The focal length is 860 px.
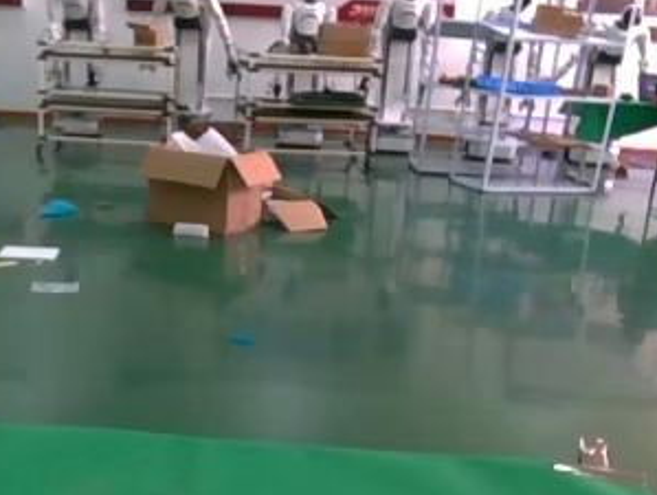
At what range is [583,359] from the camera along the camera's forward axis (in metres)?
3.29

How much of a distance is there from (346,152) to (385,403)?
4367mm

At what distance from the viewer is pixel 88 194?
509.8 centimetres

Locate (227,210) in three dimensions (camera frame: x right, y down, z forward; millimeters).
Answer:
(-503, -180, 4218)

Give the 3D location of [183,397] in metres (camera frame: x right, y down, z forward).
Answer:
(-0.452, 0.464, 2.622)

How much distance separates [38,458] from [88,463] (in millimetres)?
43

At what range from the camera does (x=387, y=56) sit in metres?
6.73

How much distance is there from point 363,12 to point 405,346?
14.104 feet

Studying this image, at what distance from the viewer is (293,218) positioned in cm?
455.1

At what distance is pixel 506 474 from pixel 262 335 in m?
2.47

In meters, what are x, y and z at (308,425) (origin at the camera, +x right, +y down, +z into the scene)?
(-0.063, 0.529, 2.543)

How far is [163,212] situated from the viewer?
14.271 feet

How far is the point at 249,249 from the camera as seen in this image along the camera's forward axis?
13.945ft

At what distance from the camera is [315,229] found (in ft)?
15.41

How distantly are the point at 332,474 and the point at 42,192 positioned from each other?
4.68 m

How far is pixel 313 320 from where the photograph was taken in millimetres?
3401

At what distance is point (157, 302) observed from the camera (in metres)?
3.41
